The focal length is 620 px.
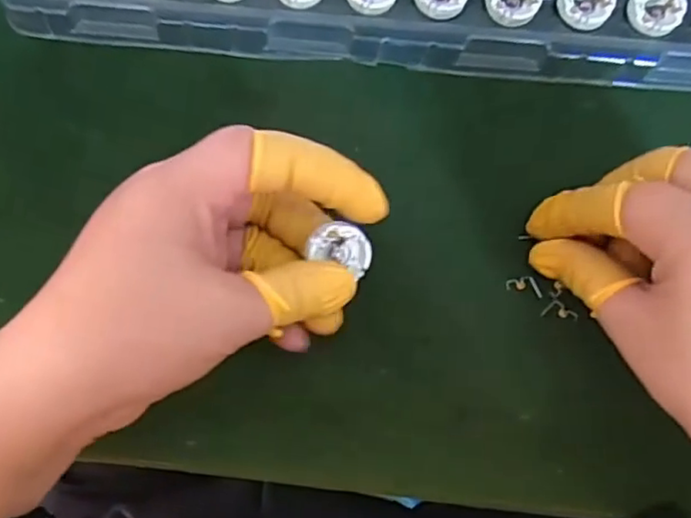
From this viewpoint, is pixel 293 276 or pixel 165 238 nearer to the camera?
pixel 165 238

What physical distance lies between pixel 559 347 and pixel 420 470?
0.077m

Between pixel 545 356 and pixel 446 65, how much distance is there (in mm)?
132

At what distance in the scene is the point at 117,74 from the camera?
268mm

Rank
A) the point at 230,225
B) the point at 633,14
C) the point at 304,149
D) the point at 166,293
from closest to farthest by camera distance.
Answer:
the point at 166,293 < the point at 304,149 < the point at 230,225 < the point at 633,14

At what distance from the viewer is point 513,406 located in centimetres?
26.7

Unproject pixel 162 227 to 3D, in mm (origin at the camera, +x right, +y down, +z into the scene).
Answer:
(-55, -9, 181)

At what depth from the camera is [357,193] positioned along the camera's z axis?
0.215m

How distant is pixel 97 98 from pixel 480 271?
0.608 feet

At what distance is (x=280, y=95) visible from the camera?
0.273m

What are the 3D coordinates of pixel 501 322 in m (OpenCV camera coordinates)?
(0.064, 0.027, 0.271)

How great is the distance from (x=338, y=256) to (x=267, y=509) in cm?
17.6

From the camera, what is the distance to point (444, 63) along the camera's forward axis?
280 millimetres

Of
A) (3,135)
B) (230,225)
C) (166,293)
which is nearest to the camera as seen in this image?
(166,293)

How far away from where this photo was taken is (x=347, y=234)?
219 millimetres

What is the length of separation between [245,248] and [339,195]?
47mm

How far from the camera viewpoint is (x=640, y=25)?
29.2 centimetres

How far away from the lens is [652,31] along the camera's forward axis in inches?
11.54

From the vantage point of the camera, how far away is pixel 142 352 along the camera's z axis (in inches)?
6.86

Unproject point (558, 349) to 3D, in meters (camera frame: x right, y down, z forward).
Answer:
(0.087, 0.037, 0.273)

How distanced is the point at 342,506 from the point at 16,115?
0.252 metres

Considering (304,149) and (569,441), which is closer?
(304,149)
